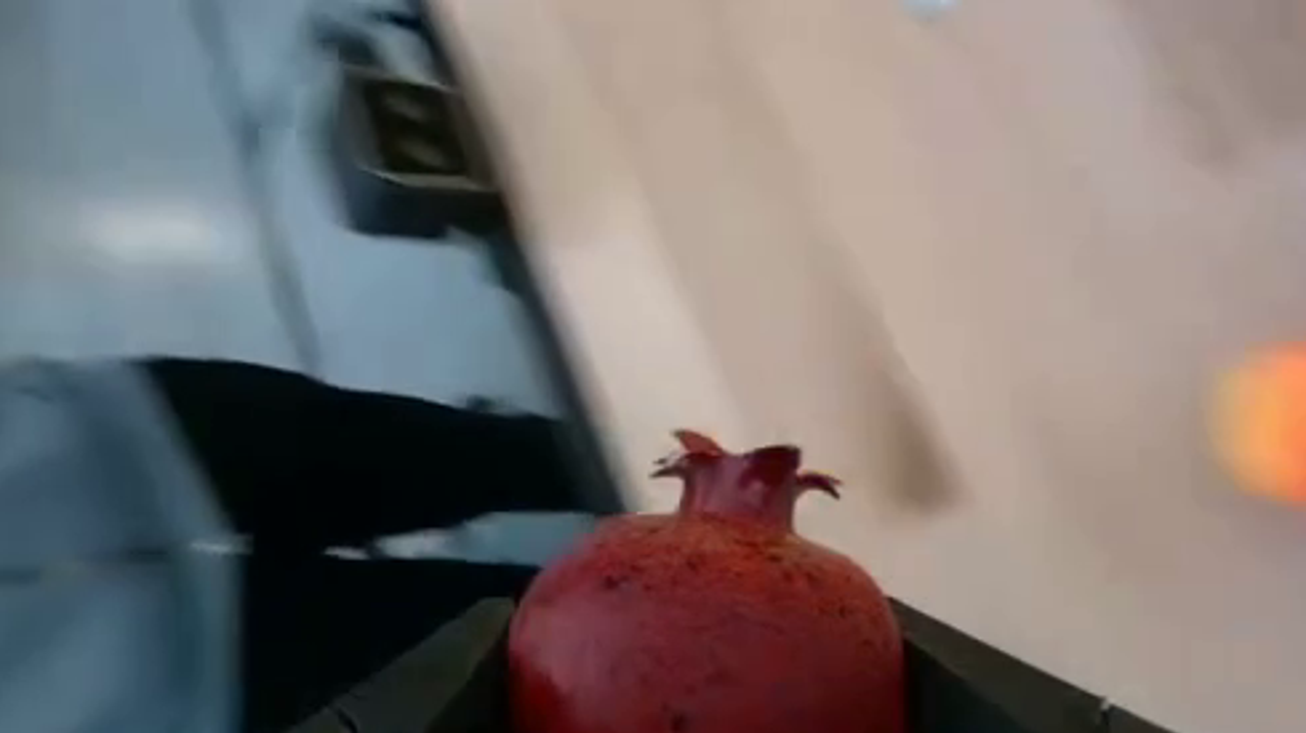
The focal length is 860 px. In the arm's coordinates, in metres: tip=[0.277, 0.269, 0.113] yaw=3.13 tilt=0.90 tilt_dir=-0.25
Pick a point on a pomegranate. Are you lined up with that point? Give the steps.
Pomegranate: at (707, 699)
Going straight down, the gripper lands at: (1054, 518)
Gap right in the picture ≈ 0.022 m (measured parallel to the ground, though from here the point appears left of the landing spot)
Gap up in the picture ≈ 0.003 m
Picture right, in the arm's axes = (cos(yaw), sin(yaw)) = (cos(3.13), sin(3.13)) = (-1.000, 0.012)
Picture up, in the arm's axes = (-sin(yaw), cos(yaw)) = (-0.012, -1.000)
Move = gap right × picture right + gap up × picture up = 0.022 × (-1.000, 0.012) + 0.003 × (-0.012, -1.000) = (-0.022, -0.003) m
Target = tip + move = (0.277, 0.269) + (-0.022, -0.003) = (0.255, 0.266) m
Distance to move = √((-0.022)² + (-0.003)²) = 0.022 m
Lined up (within 0.02 m)? 0.022 ≥ 0.02, so no
